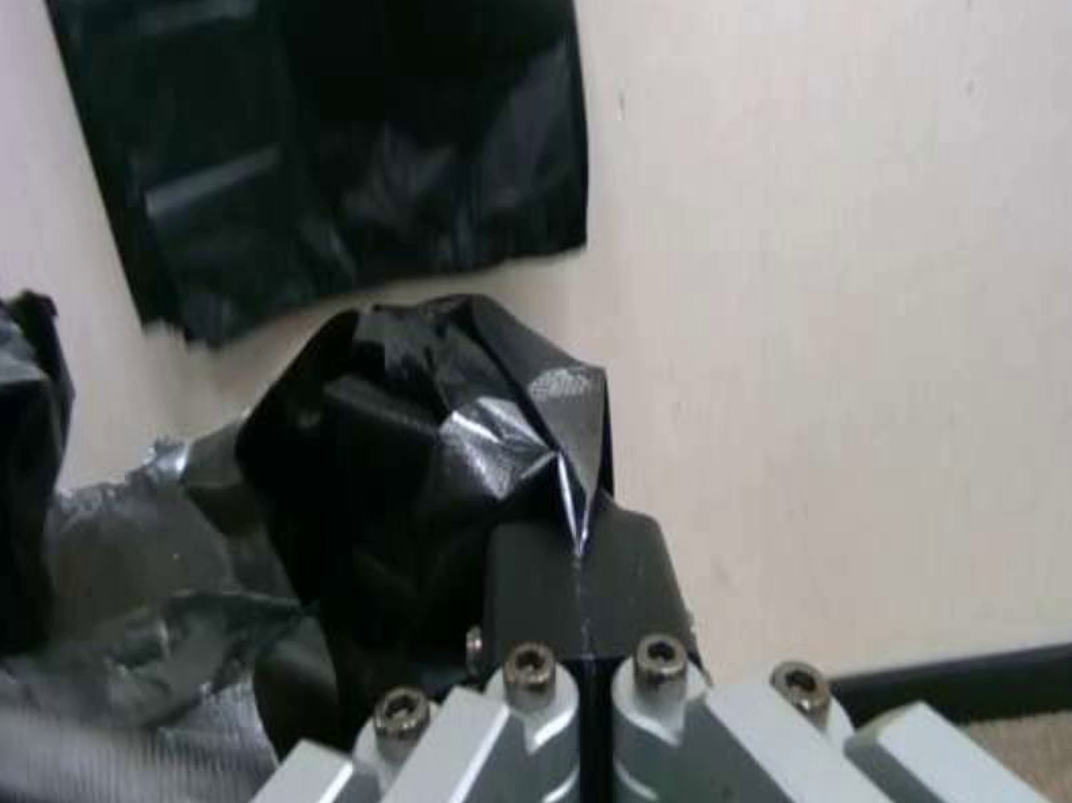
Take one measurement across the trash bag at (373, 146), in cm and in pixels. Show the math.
True size ≈ 30.7 cm
Edges: (88, 146), (586, 146)
Apparent size = 586 - 88 = 498 px
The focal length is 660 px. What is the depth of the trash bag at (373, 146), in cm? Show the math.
Distance = focal length * true size / apparent size = 660 * 30.7 / 498 = 40.7 cm
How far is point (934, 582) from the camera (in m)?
0.597
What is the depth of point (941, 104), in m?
0.464
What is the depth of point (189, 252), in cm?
43.6
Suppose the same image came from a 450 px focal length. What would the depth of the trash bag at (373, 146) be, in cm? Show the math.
Distance = focal length * true size / apparent size = 450 * 30.7 / 498 = 27.7 cm
